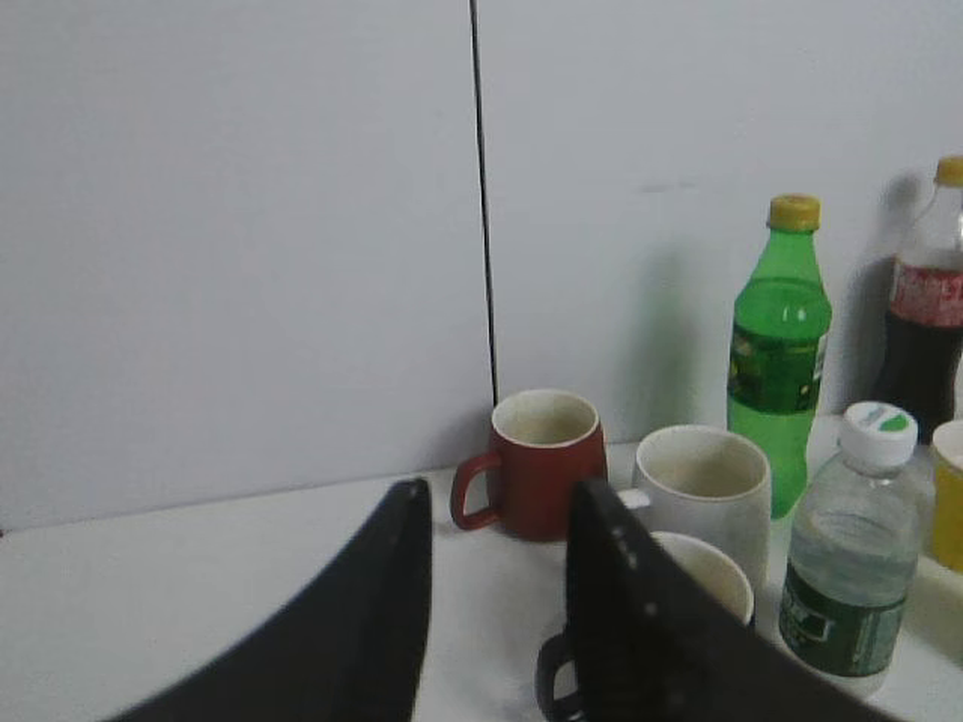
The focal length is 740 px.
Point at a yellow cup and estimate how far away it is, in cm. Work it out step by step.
Location: (948, 436)
Endpoints: (947, 423), (947, 566)
Apparent size = 566 - 423 = 143 px
Real size ~ 9.3 cm
Depth = focal length * real size / apparent size = 740 * 9.3 / 143 = 48.1 cm
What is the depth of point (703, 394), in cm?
64.1
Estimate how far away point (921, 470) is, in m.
0.583
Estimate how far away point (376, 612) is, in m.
0.079
